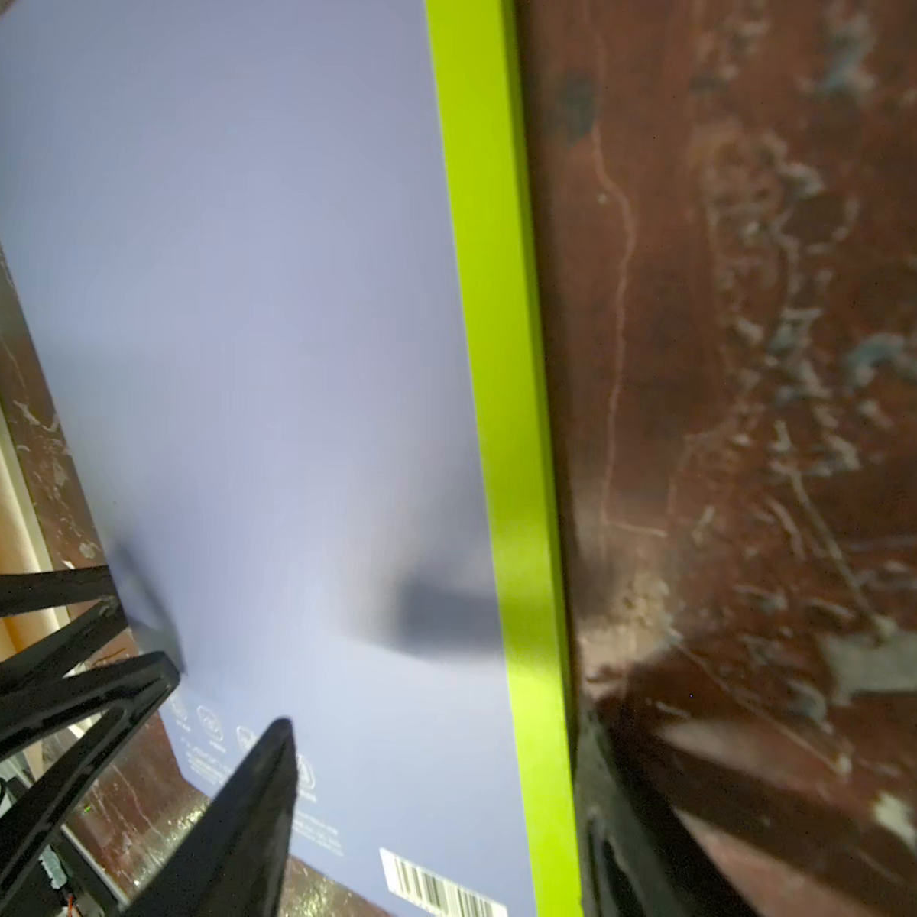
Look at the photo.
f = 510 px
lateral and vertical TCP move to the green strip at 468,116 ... 0.2 inches right; 3.7 inches up
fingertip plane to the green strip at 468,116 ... 0.8 inches
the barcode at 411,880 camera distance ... 5.3 inches
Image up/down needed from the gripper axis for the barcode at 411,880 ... Down
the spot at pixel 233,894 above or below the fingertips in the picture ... Below
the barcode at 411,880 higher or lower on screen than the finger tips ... Lower
